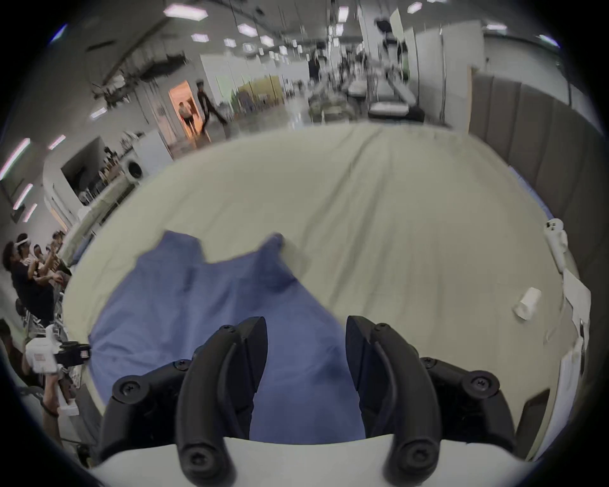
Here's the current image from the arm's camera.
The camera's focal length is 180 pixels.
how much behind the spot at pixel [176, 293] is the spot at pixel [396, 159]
The spot at pixel [396, 159] is farther by 14.9 cm.
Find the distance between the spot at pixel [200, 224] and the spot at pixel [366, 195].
Close to 33.3 cm.
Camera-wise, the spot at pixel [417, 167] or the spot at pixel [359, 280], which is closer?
It's the spot at pixel [359, 280].
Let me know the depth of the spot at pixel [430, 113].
Maybe 215.2 cm.
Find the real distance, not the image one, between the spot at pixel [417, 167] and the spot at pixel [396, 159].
~5.8 cm
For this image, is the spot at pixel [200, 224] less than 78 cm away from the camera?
yes
